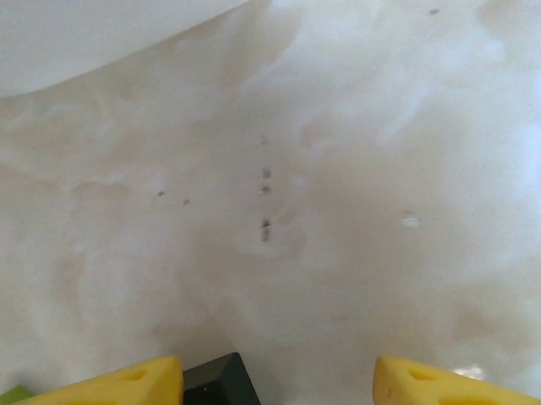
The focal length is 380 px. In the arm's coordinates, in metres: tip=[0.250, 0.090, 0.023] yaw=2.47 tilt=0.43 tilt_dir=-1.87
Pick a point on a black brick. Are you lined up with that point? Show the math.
Black brick: at (224, 402)
Where the gripper would land: (287, 352)
Offset right in the image ≈ -0.015 m
Offset up in the image ≈ -0.008 m
Image right, in the arm's axes = (cos(yaw), sin(yaw)) = (cos(2.47), sin(2.47)) = (-0.783, 0.622)
Image up, in the arm's axes = (-sin(yaw), cos(yaw)) = (-0.622, -0.783)
Move = offset right * image right + offset up * image up = -0.015 * (-0.783, 0.622) + (-0.008) * (-0.622, -0.783) = (0.017, -0.003) m
Goal = tip + move = (0.250, 0.090) + (0.017, -0.003) = (0.267, 0.087) m
Distance to move = sqrt(0.017^2 + (-0.003)^2) = 0.017 m
Lined up (within 0.02 m)? 0.017 < 0.02, so yes
